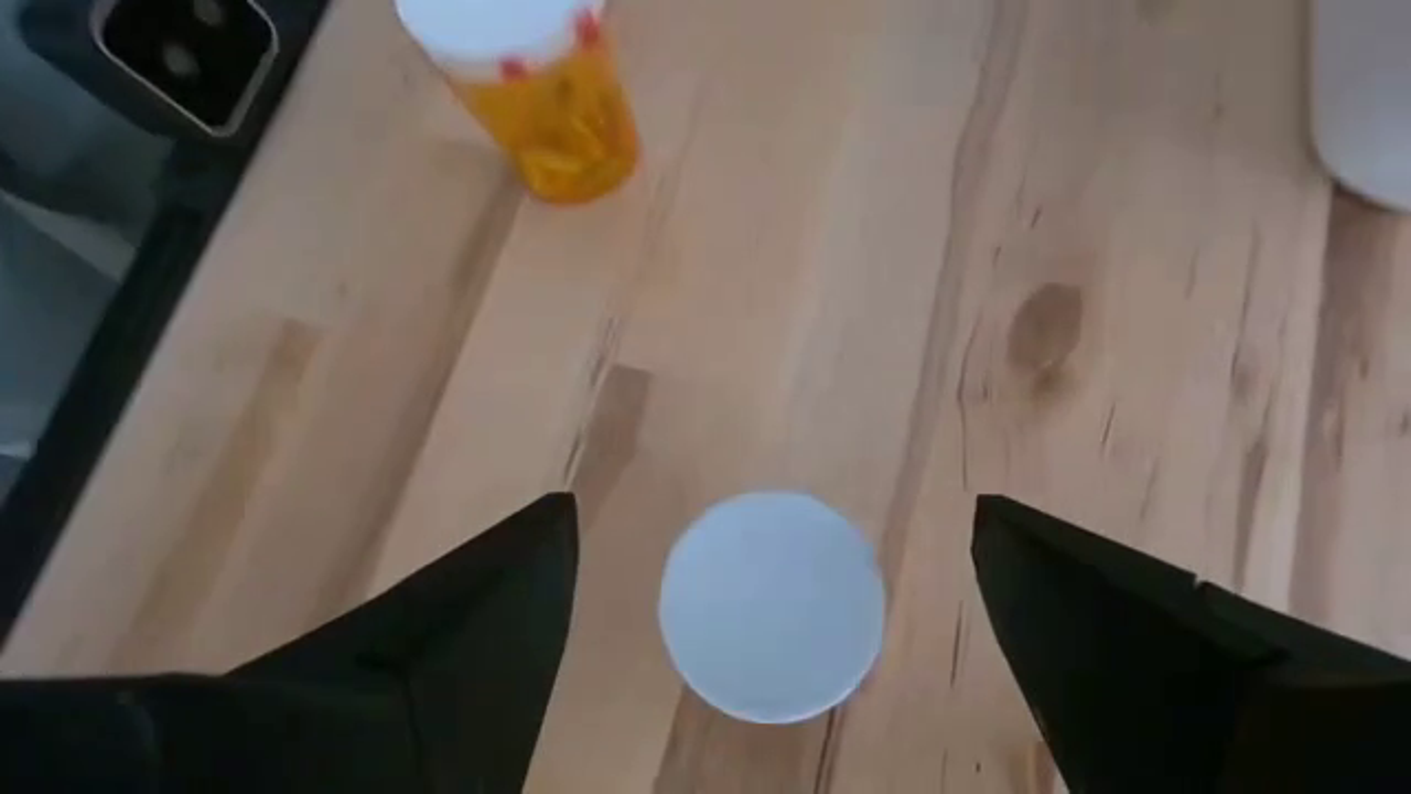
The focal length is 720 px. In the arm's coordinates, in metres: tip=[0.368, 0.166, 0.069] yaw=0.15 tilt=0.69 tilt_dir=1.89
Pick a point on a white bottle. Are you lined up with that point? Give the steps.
White bottle: at (1354, 73)
Spot straight below the gripper: (786, 525)
Gap right in the picture ≈ 0.156 m
Gap up in the picture ≈ 0.129 m
Picture right, in the arm's axes = (cos(yaw), sin(yaw)) = (cos(0.15), sin(0.15)) = (0.989, 0.149)
Picture up, in the arm's axes = (-sin(yaw), cos(yaw)) = (-0.149, 0.989)
Move = gap right × picture right + gap up × picture up = 0.156 × (0.989, 0.149) + 0.129 × (-0.149, 0.989) = (0.135, 0.151) m
Goal = tip + move = (0.368, 0.166) + (0.135, 0.151) = (0.503, 0.317) m
Distance to move = √(0.135² + 0.151²) = 0.203 m
Lined up (within 0.02 m)? 0.203 ≥ 0.02, so no
